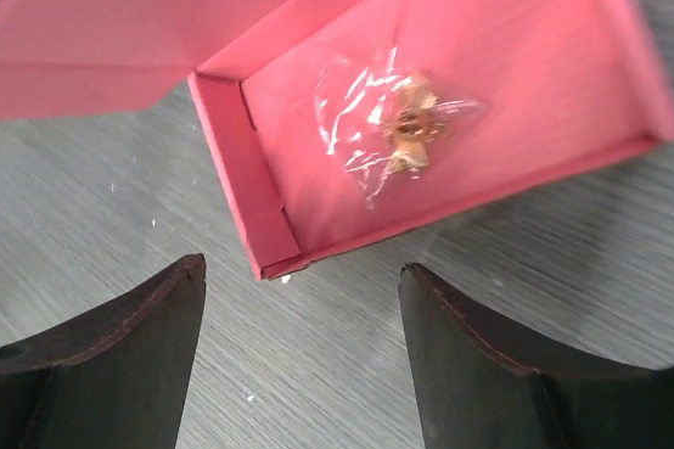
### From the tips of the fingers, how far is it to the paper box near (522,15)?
10.0 cm

